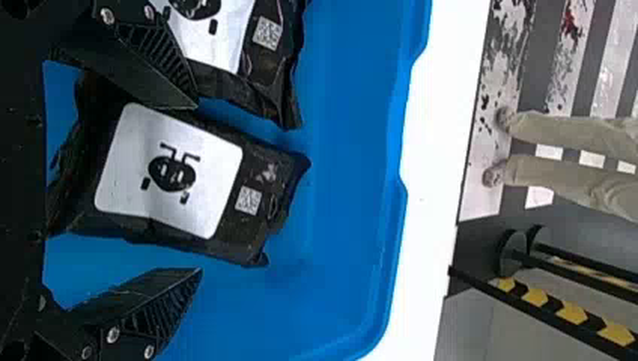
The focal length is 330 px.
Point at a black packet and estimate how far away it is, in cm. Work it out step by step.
Pixel: (172, 182)
Opposite edges: (148, 242), (197, 116)
Size in the image = √((197 - 148)² + (242 - 116)²) = 135 px
Real size ≈ 7.6 cm
Distance = focal length × real size / size in the image = 330 × 7.6 / 135 = 18.6 cm
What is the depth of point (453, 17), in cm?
31.0
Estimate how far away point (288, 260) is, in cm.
26.4
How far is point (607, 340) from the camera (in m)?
1.094
